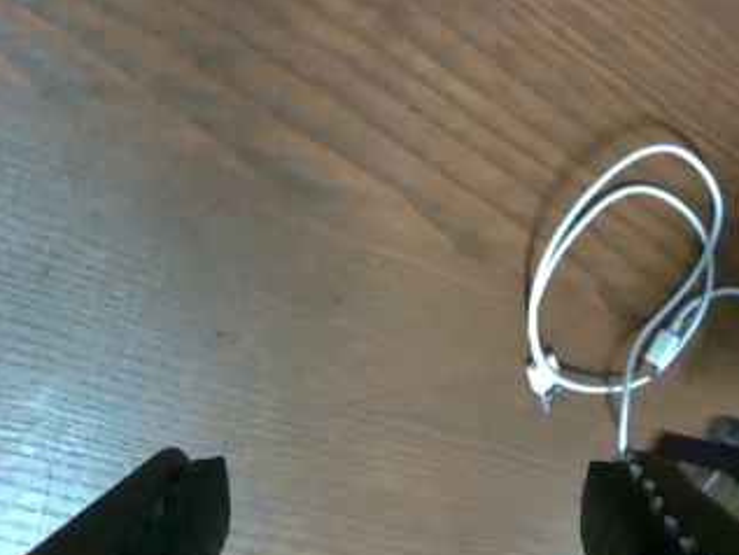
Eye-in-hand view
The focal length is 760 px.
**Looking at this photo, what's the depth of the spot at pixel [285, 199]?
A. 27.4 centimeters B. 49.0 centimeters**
A.

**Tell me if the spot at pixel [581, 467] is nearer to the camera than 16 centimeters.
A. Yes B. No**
B.

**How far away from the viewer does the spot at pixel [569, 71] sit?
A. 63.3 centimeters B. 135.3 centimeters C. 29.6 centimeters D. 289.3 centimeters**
C.

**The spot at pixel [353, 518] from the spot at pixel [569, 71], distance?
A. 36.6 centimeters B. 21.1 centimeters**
B.

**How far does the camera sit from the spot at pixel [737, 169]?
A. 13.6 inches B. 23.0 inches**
A.

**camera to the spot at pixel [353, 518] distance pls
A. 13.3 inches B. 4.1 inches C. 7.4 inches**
A.

